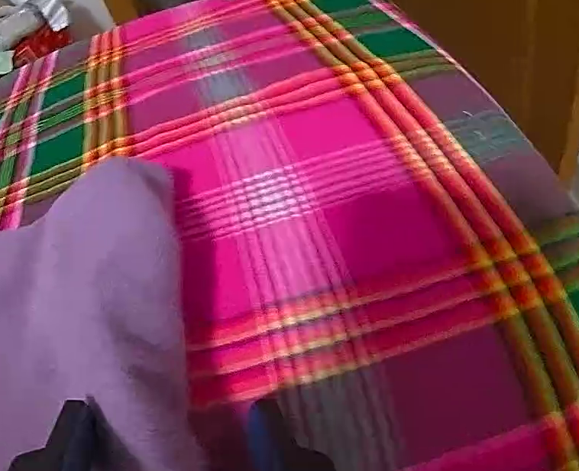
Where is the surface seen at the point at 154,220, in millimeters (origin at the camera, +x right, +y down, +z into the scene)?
(-48, -6, 165)

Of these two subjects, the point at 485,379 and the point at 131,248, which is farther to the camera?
the point at 131,248

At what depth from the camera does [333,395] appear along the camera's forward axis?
13.2 centimetres

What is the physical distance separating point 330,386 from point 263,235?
6.6cm

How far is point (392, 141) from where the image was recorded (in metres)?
0.20

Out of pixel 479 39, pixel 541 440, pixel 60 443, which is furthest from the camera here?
pixel 479 39

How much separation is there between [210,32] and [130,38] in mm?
78

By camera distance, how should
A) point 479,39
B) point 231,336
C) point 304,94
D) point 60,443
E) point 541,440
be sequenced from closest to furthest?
point 60,443 < point 541,440 < point 231,336 < point 304,94 < point 479,39

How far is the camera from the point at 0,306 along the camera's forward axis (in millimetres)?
160

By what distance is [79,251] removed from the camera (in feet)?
0.52

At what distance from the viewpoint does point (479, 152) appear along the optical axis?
0.19m

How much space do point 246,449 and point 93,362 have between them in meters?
0.05

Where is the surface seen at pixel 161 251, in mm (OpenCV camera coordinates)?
(-44, 5, 156)

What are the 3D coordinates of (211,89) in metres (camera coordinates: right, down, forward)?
(-0.041, -0.084, 0.257)

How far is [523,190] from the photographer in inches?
6.76

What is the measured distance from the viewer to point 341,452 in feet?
0.39

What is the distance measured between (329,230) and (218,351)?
0.198 ft

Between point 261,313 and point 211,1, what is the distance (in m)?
0.31

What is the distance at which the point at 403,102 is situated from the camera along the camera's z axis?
0.22 m

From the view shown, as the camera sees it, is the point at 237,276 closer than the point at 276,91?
Yes

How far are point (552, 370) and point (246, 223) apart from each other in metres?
0.12

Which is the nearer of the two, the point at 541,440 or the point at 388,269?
the point at 541,440

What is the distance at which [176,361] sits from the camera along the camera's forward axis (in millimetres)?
133
